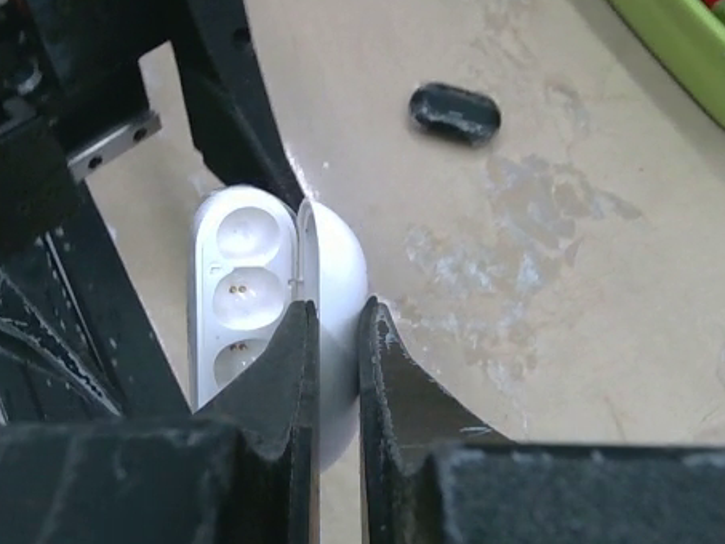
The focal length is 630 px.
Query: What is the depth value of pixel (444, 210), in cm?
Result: 44.4 centimeters
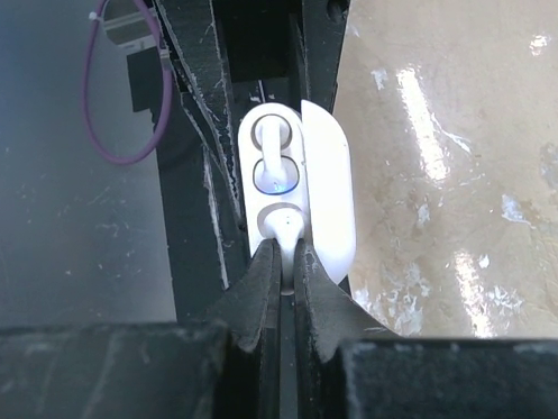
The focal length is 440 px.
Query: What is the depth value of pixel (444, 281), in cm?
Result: 34.8 centimeters
